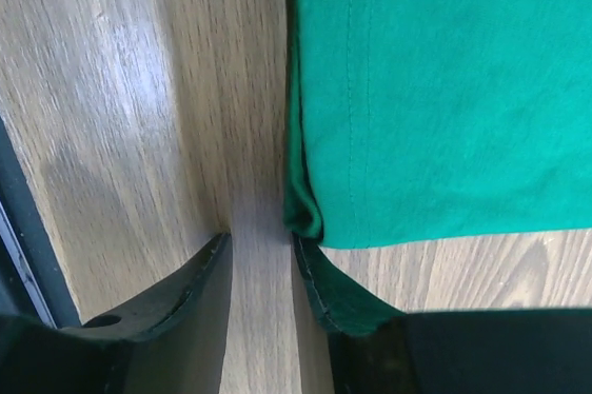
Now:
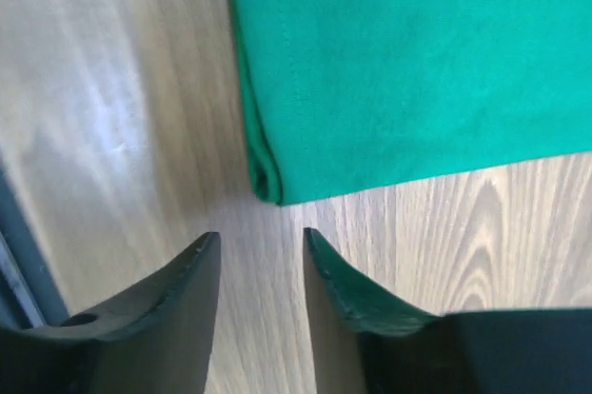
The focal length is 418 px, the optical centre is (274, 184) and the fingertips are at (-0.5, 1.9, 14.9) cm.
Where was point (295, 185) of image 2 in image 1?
[335, 232]
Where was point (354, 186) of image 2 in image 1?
[397, 238]
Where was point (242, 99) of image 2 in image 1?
[289, 137]
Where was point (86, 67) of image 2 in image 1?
[120, 82]
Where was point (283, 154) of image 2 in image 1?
[326, 199]
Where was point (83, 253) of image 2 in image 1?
[100, 266]
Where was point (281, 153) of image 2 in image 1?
[325, 197]
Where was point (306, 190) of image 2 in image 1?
[345, 237]
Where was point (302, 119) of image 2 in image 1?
[353, 165]
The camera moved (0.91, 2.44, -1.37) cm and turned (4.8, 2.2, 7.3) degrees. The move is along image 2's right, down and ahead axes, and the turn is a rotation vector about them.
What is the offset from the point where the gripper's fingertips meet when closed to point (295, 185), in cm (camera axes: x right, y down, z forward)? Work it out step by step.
Match in image 1: (335, 232)
Lens distortion: small
Without the rotation = (335, 232) rotated by (-4.8, -2.2, -7.3) degrees = (327, 260)
Disparity in y = 260 - 185 = 75 px
Pixels from centre = 260 - 184 = 76 px
Depth = (focal length * move down - pixels from centre * move ahead) / disparity = (418 * 2.44 - 76 * (-1.37)) / 75 = (1019.92 - (-104.12)) / 75 = 1124.04 / 75 = 15.0 cm
Right of the camera = (x - centre x) * depth / focal length = (295 - 274) * 15.0 / 418 = 0.8 cm
Down from the camera = (y - centre y) * depth / focal length = (185 - 184) * 15.0 / 418 = 0.0 cm
Offset = (right, down, depth) - fingertips = (0.8, 0.0, 15.0) - (-0.5, 1.9, 14.9) = (1.3, -1.9, 0.1) cm
Between the fingers? maybe
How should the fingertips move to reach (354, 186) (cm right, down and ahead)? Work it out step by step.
Match in image 1: (397, 238)
Lens distortion: small
Without the rotation = (397, 238) rotated by (-4.8, -2.2, -7.3) degrees = (389, 258)
Disparity in y = 258 - 186 = 72 px
Pixels from centre = 258 - 184 = 74 px
Depth = (focal length * move down - pixels from centre * move ahead) / disparity = (418 * 2.44 - 74 * (-1.37)) / 72 = (1019.92 - (-101.38)) / 72 = 1121.3 / 72 = 15.6 cm
Right of the camera = (x - centre x) * depth / focal length = (354 - 274) * 15.6 / 418 = 3.0 cm
Down from the camera = (y - centre y) * depth / focal length = (186 - 184) * 15.6 / 418 = 0.1 cm
Offset = (right, down, depth) - fingertips = (3.0, 0.1, 15.6) - (-0.5, 1.9, 14.9) = (3.5, -1.8, 0.7) cm
Between the fingers? no
